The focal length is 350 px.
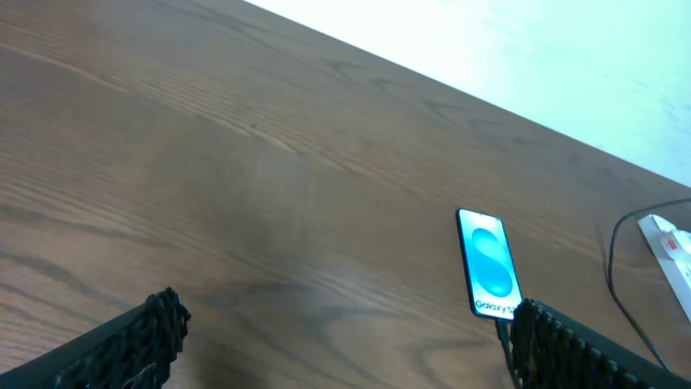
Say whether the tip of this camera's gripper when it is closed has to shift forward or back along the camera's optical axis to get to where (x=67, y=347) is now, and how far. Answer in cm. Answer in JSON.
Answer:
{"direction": "back", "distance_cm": 2.9}

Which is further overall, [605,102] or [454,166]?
[605,102]

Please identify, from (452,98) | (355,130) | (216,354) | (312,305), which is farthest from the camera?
(452,98)

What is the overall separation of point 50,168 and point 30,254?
0.098 meters

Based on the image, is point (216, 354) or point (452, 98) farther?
point (452, 98)

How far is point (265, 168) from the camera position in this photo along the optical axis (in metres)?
0.445

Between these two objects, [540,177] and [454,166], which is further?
[540,177]

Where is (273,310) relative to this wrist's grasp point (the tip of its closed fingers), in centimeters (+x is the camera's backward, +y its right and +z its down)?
(-24.8, -7.3, 8.0)

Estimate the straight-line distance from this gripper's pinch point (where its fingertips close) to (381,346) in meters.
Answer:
0.291

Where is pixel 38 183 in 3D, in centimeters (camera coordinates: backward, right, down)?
(-34.0, -30.5, -1.1)

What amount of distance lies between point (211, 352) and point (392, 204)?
11.01 inches

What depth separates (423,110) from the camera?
25.48 inches

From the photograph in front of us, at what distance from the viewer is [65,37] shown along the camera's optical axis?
465 mm

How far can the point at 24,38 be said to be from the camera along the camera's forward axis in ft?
1.444

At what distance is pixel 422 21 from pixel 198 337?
0.634 meters

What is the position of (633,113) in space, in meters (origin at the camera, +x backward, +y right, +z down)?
(-0.726, 0.595, -0.169)

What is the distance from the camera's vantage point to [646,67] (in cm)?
65.9

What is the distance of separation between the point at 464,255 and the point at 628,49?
53.3 centimetres

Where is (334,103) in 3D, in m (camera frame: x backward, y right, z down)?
(-0.572, -0.024, -0.149)

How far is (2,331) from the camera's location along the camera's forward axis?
0.267 metres

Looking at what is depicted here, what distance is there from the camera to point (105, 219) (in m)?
0.341

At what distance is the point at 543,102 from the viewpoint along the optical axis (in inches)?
28.98

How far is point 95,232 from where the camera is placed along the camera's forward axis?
0.331 m

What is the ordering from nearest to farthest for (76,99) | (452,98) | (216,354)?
(216,354) → (76,99) → (452,98)

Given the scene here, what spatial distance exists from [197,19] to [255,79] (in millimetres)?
165

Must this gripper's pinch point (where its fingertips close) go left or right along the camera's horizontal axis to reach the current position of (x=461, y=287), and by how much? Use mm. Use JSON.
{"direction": "right", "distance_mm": 141}

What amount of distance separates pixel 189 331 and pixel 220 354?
0.115ft
